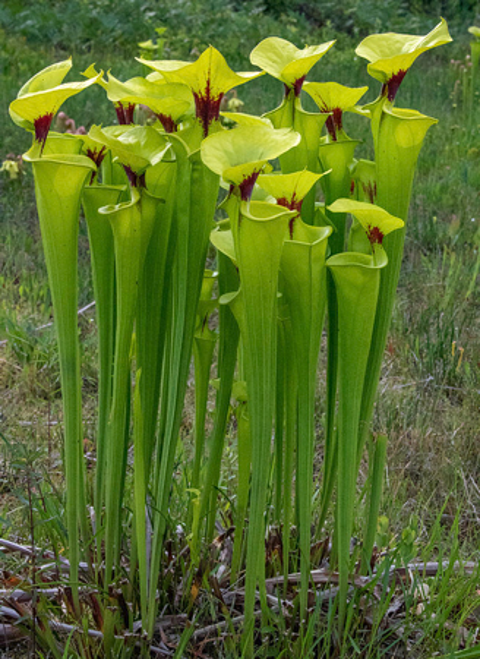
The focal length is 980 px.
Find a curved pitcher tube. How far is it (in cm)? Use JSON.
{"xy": [63, 298], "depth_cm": 117.7}
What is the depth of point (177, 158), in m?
1.142
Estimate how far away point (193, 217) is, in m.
1.169
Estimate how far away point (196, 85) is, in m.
1.117
